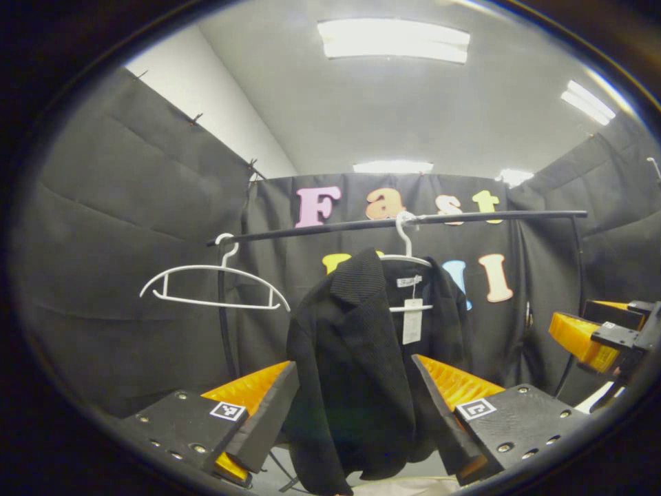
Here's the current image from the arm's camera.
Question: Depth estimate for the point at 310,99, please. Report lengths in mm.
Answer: Approx. 1830mm

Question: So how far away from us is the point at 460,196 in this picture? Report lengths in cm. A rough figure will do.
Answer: Approx. 115cm

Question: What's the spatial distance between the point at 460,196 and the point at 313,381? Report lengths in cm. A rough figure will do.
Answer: Approx. 136cm

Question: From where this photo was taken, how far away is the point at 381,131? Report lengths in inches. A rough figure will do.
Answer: Approx. 90in

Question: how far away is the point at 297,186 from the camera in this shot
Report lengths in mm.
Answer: Approx. 1435mm

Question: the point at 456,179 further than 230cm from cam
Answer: No

